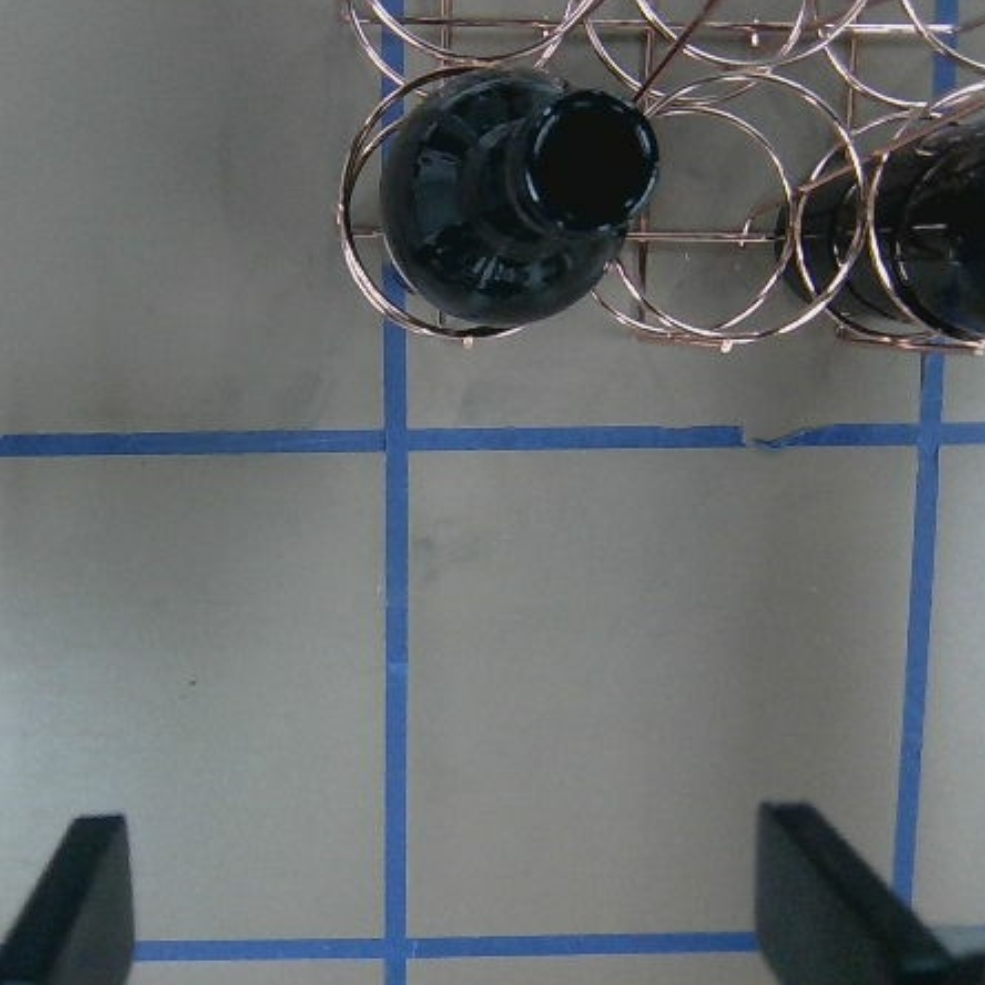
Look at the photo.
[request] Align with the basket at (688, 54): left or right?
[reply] right
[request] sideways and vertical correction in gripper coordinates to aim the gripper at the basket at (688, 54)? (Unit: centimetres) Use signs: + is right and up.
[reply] [12.6, 20.1]
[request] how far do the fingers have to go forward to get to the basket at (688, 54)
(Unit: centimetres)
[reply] 29.2
